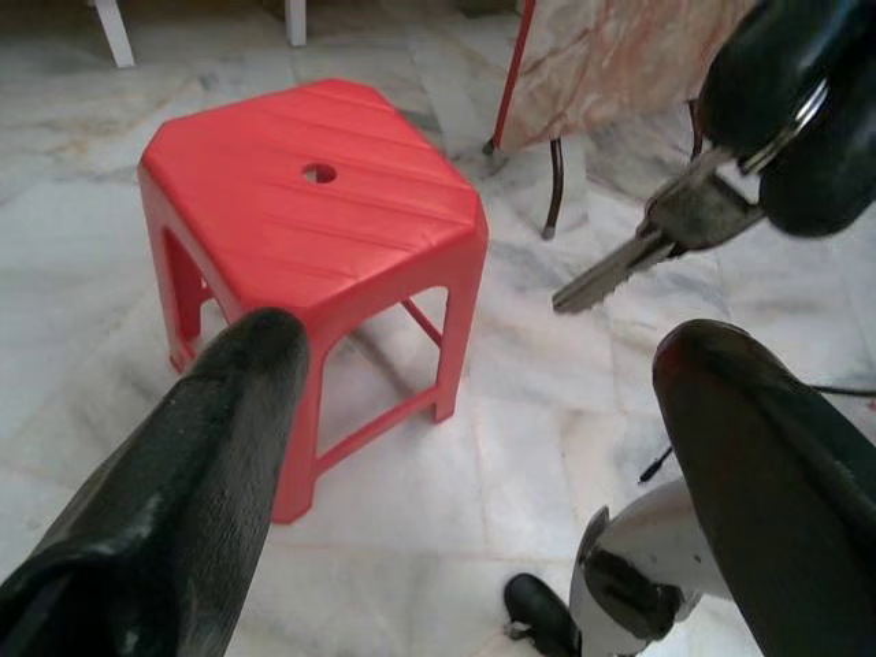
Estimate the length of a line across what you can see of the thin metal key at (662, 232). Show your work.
Actual span ≈ 5.1 cm
Edge pixels: (553, 305), (731, 187)
Span in the image = √((731 - 553)² + (305 - 187)²) = 214 px
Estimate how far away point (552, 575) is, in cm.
78.2
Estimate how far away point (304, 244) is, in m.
0.494
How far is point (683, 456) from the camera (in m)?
0.093
